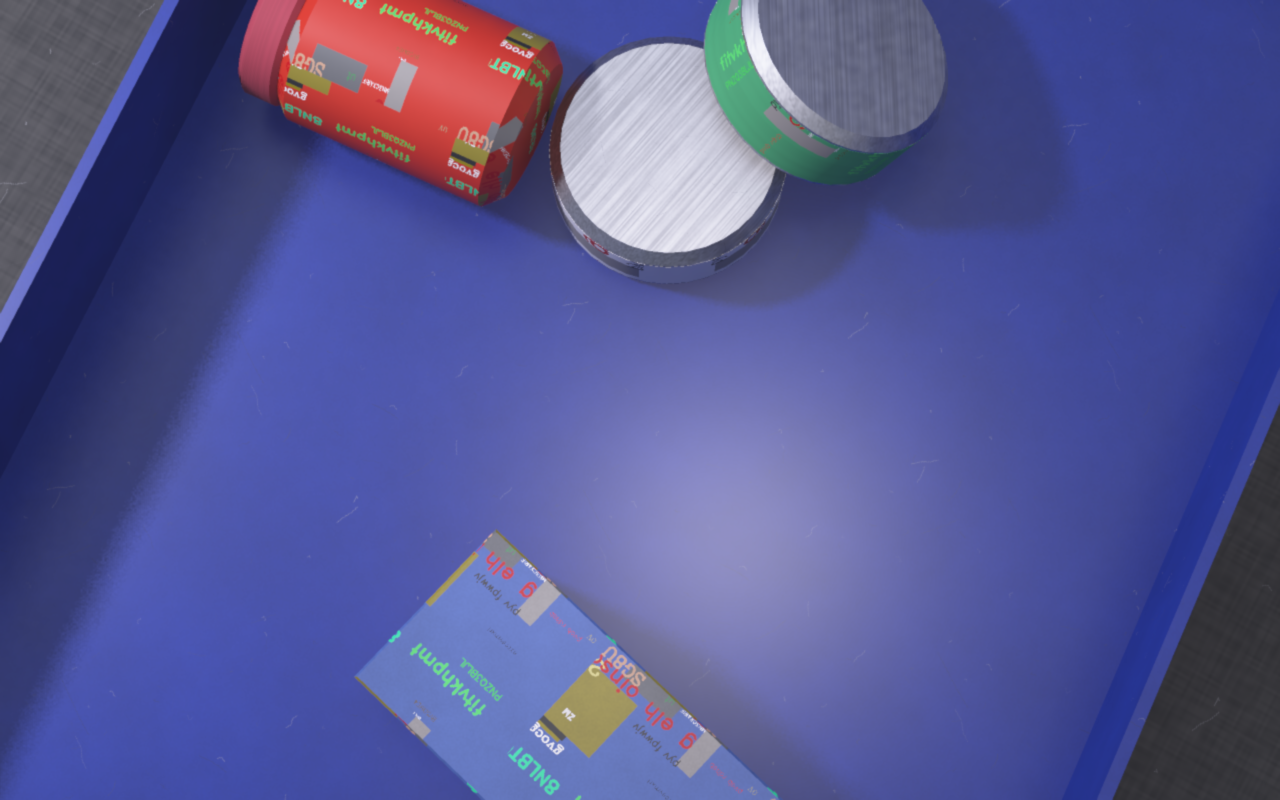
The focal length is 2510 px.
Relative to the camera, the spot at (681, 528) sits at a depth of 899 millimeters.
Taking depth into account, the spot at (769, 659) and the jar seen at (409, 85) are 238 millimeters apart.
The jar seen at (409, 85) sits 865 millimeters from the camera.
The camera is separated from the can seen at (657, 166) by 888 millimeters.
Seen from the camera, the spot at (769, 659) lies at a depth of 891 millimeters.
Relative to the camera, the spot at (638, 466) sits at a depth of 903 millimeters.
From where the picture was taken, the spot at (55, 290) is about 869 millimeters away.
